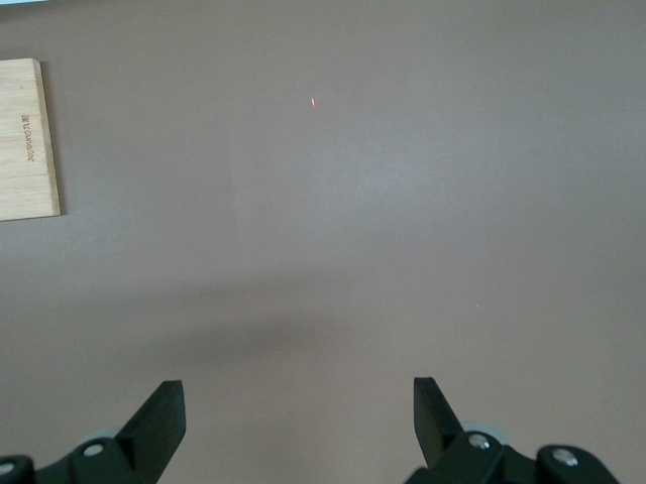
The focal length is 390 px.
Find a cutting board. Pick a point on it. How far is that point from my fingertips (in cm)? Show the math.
Where the fingertips would meet: pixel (299, 385), depth: about 16.4 cm
Cutting board: pixel (27, 176), depth: about 59.9 cm
Ahead = object depth - fingertip depth = 59.9 - 16.4 = 43.5 cm
Right of the fingertips: about -45.1 cm
Down from the fingertips: about -16.3 cm
Straight-line distance = sqrt(ahead^2 + right^2 + down^2) = sqrt(43.5^2 + (-45.1)^2 + (-16.3)^2) = 64.7 cm
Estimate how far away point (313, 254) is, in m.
0.61
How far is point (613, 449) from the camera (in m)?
0.62
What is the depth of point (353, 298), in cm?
61.7
